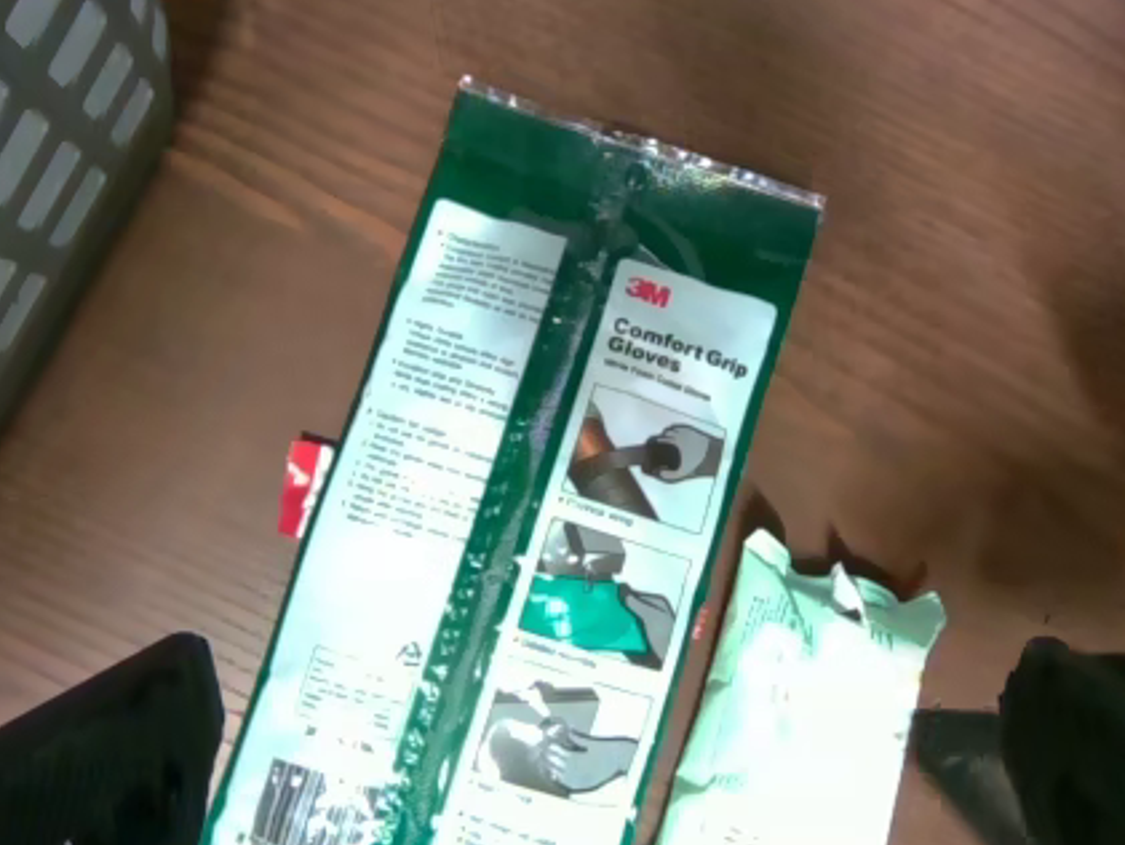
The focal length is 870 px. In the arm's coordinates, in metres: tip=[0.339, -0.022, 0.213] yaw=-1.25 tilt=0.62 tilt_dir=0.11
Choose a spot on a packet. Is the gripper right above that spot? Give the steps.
Packet: pixel (522, 512)
Where the gripper would land: (513, 569)
Gap right in the image ≈ 0.002 m
Gap up in the image ≈ 0.019 m
Image right, in the arm's axes = (cos(yaw), sin(yaw)) = (cos(-1.25), sin(-1.25)) = (0.315, -0.949)
Image up, in the arm's axes = (-sin(yaw), cos(yaw)) = (0.949, 0.315)
Move = gap right × image right + gap up × image up = 0.002 × (0.315, -0.949) + 0.019 × (0.949, 0.315) = (0.019, 0.004) m
Goal = tip + move = (0.339, -0.022) + (0.019, 0.004) = (0.358, -0.018) m
Distance to move = √(0.019² + 0.004²) = 0.019 m
Lined up (within 0.02 m)? 0.019 < 0.02, so yes
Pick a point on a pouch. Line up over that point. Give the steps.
Pouch: pixel (800, 709)
Where the gripper would land: (513, 569)
Gap right in the image ≈ 0.098 m
Gap up in the image ≈ -0.046 m
Image right, in the arm's axes = (cos(yaw), sin(yaw)) = (cos(-1.25), sin(-1.25)) = (0.315, -0.949)
Image up, in the arm's axes = (-sin(yaw), cos(yaw)) = (0.949, 0.315)
Move = gap right × image right + gap up × image up = 0.098 × (0.315, -0.949) + (-0.046) × (0.949, 0.315) = (-0.013, -0.107) m
Goal = tip + move = (0.339, -0.022) + (-0.013, -0.107) = (0.326, -0.129) m
Distance to move = √((-0.013)² + (-0.107)²) = 0.108 m
Lined up before the move (within 0.02 m)? 0.108 ≥ 0.02, so no
